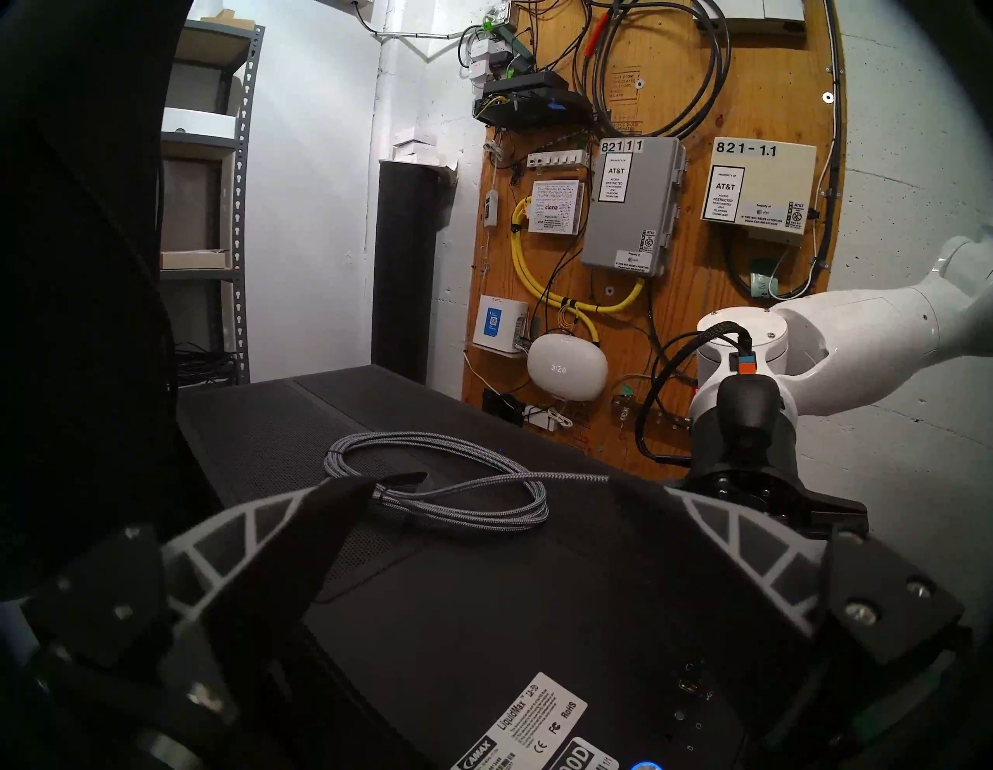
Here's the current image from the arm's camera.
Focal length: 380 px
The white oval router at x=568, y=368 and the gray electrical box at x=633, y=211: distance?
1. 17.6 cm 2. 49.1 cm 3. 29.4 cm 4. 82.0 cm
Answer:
2.
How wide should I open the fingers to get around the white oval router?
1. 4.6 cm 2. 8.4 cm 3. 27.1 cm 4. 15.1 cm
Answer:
3.
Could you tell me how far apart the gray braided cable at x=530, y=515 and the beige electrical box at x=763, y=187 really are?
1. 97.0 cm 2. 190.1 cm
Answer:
1.
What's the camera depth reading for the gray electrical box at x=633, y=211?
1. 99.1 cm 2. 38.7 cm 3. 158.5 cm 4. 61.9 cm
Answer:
1.
